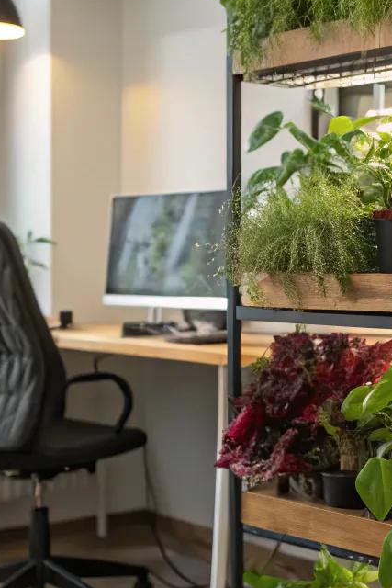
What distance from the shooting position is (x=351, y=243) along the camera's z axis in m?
2.26

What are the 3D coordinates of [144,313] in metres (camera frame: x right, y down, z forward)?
(-0.18, 0.07, 4.44)

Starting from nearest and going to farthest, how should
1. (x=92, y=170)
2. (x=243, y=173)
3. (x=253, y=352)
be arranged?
(x=253, y=352)
(x=243, y=173)
(x=92, y=170)

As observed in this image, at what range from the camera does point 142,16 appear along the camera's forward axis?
4370mm

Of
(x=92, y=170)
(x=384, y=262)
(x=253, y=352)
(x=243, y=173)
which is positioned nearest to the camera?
(x=384, y=262)

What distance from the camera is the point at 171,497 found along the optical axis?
14.2ft

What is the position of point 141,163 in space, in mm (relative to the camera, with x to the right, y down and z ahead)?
(-188, -457, 4386)

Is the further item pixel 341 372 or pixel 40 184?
pixel 40 184

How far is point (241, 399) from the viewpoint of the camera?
2.47m

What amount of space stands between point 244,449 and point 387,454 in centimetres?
32

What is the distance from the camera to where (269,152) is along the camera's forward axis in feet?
11.9

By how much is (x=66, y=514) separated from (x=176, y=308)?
98 centimetres

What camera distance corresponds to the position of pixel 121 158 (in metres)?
4.51

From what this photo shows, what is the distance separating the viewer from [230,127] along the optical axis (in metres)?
2.56

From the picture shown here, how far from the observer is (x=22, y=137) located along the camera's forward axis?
447 centimetres

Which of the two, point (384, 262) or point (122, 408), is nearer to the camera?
point (384, 262)

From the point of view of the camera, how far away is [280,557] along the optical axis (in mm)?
3663

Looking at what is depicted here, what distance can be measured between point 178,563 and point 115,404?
26.7 inches

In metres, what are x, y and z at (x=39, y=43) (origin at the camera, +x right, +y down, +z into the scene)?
(-0.54, -0.87, 4.36)

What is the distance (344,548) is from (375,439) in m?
0.20

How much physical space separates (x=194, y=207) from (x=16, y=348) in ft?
2.25

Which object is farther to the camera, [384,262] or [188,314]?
[188,314]

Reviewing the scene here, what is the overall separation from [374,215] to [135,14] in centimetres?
241
